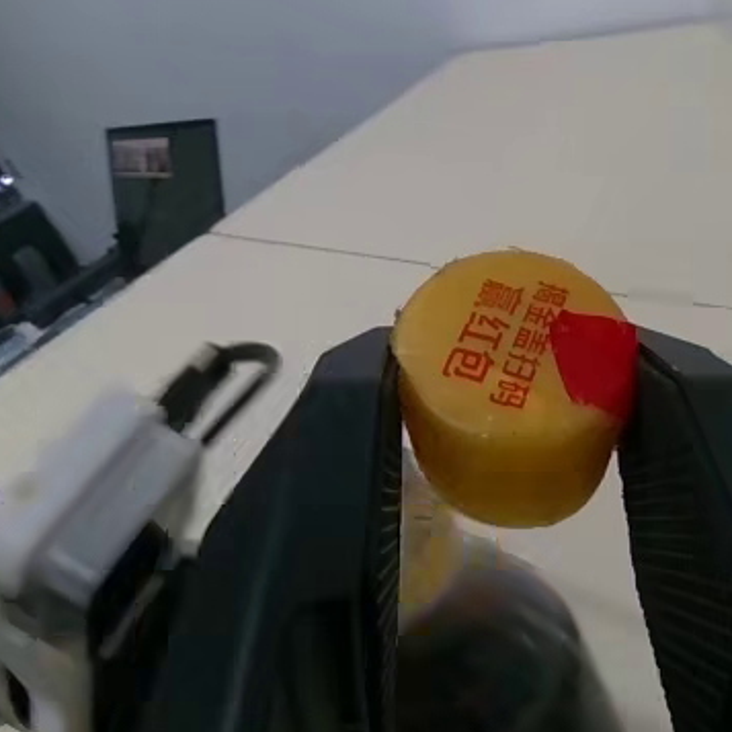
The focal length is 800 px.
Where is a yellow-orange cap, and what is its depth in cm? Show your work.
Pixel: (507, 384)
Endpoints: (515, 251), (515, 527)
Size in pixels = 527 - 251 = 276 px
True size ~ 3.2 cm
Depth = focal length * true size / size in pixels = 800 * 3.2 / 276 = 9.3 cm
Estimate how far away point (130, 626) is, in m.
0.17
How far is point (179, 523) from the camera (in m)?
0.17
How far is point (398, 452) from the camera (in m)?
0.08
